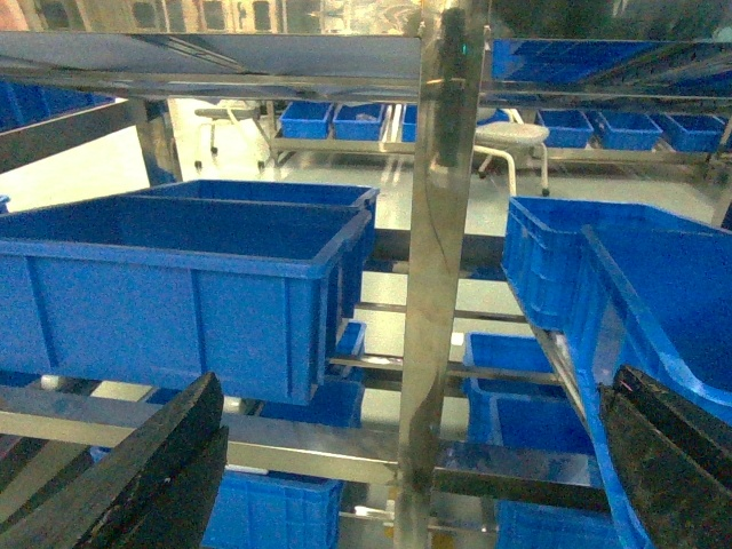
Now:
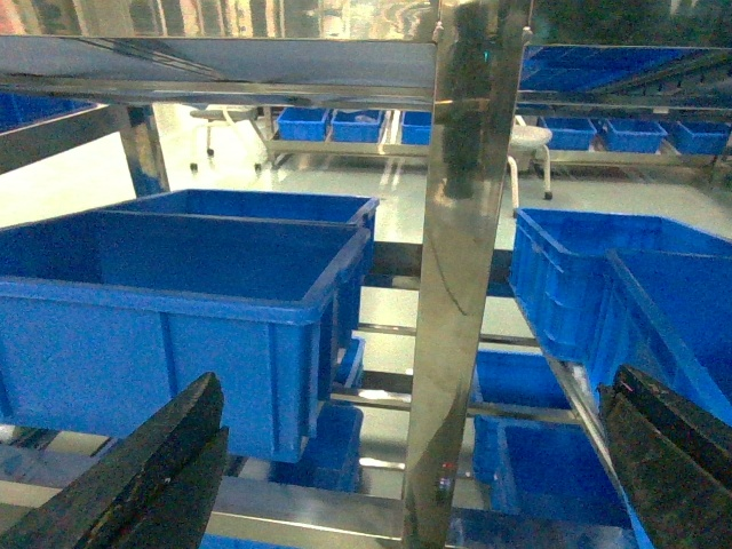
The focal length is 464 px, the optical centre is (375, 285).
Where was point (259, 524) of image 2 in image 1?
[275, 452]
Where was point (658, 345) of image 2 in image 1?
[616, 297]
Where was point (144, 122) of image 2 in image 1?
[160, 116]
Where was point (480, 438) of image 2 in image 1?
[474, 411]
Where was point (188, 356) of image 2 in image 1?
[214, 309]
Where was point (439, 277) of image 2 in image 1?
[426, 223]
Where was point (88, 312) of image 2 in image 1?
[129, 271]
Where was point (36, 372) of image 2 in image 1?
[80, 326]
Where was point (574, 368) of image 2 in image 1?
[557, 337]
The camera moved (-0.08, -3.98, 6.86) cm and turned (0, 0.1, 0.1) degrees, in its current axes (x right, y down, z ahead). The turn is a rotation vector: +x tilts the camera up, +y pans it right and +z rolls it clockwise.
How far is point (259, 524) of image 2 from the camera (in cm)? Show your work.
In image 1: (275, 452)
Lens distortion: small
With the camera's turn undone = (275, 452) rotated by (0, -0.1, -0.1) degrees = (274, 452)
Shift in y = 452 - 524 = -72 px
Pixels from centre = 452 - 285 = 167 px
Depth = (focal length * move down - pixels from centre * move ahead) / shift = (464 * (-3.98) - 167 * 6.86) / (-72) = (-1846.72 - 1145.62) / (-72) = -2992.34 / (-72) = 41.6 cm
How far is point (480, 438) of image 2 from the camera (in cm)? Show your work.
In image 1: (474, 411)
Lens distortion: small
With the camera's turn undone = (474, 411) rotated by (0, -0.1, -0.1) degrees = (473, 411)
Shift in y = 411 - 438 = -27 px
Pixels from centre = 411 - 285 = 126 px
Depth = (focal length * move down - pixels from centre * move ahead) / shift = (464 * (-3.98) - 126 * 6.86) / (-27) = (-1846.72 - 864.36) / (-27) = -2711.08 / (-27) = 100.4 cm
